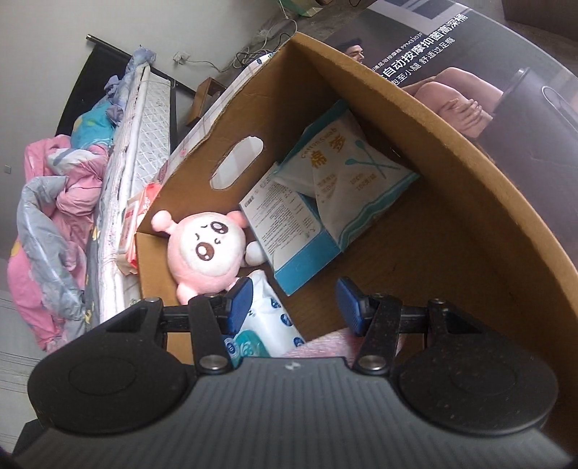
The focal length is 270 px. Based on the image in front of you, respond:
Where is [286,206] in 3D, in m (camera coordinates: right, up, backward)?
(-0.007, 0.013, -0.275)

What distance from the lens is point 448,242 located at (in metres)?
0.187

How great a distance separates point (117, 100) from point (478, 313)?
1578mm

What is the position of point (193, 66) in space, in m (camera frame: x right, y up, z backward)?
(-0.680, 1.056, -1.562)

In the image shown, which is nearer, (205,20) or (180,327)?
(180,327)

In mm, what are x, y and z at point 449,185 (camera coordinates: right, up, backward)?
(95, 21, -143)

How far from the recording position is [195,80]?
1.652 m

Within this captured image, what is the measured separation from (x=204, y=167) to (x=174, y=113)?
131.7 centimetres

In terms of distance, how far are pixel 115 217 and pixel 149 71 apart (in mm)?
1119

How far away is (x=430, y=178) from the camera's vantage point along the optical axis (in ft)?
0.600

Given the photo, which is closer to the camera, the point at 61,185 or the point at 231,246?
the point at 231,246

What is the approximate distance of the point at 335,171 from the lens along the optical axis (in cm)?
23.0

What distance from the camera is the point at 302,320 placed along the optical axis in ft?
0.810

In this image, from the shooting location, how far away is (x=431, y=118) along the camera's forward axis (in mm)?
108

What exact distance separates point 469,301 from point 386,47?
1.215 ft

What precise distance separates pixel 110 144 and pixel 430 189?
139.2 centimetres

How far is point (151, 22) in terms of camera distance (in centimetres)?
117.5

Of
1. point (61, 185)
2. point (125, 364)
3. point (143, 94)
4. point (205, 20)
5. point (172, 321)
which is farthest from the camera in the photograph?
point (205, 20)

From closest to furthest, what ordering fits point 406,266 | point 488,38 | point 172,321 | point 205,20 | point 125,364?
1. point 125,364
2. point 172,321
3. point 406,266
4. point 488,38
5. point 205,20

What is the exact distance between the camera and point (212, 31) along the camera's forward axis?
54.80 inches

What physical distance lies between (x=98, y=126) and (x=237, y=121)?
4.473 feet

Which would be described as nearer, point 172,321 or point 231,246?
point 172,321

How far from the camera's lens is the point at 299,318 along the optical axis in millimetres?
250
